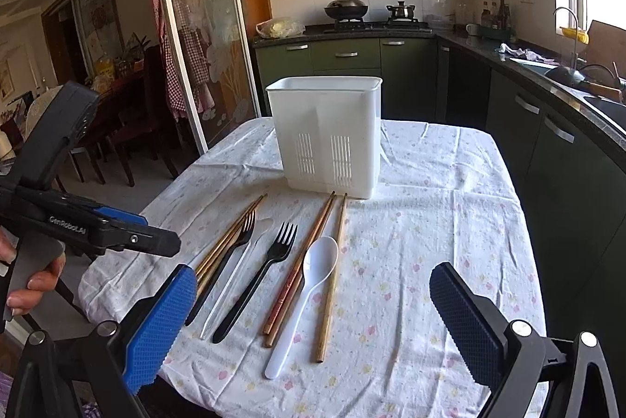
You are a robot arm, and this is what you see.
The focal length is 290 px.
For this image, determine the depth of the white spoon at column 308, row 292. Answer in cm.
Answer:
approximately 28.5 centimetres
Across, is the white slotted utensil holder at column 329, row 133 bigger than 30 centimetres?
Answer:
no
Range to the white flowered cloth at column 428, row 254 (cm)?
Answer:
approximately 30.4 centimetres
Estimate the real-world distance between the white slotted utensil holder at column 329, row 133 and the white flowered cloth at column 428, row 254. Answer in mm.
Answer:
approximately 190 millimetres
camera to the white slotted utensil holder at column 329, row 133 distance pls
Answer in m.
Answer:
approximately 0.356 metres
